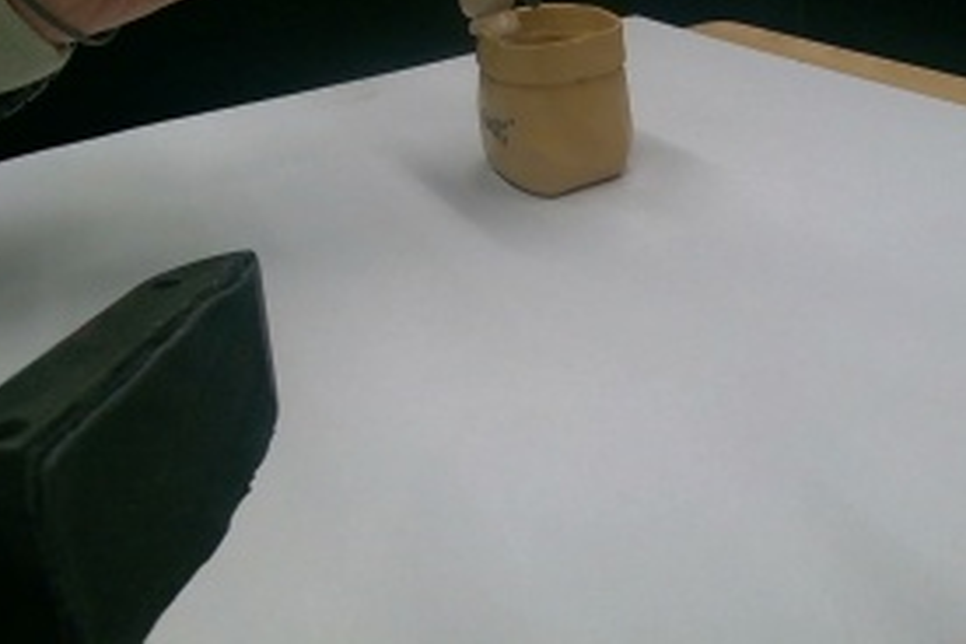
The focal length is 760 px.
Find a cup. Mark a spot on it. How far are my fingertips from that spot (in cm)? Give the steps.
Where the fingertips would meet: at (632, 282), depth ≈ 11.2 cm
Cup: at (551, 99), depth ≈ 35.2 cm
Ahead = object depth - fingertip depth = 35.2 - 11.2 = 24.0 cm
Right of the fingertips ≈ -1.8 cm
Down from the fingertips ≈ -6.7 cm
Total distance = √(ahead² + right² + down²) = √(24.0² + (-1.8)² + (-6.7)²) = 25.0 cm
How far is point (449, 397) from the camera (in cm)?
25.1
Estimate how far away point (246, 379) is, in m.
0.077
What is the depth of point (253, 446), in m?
0.078
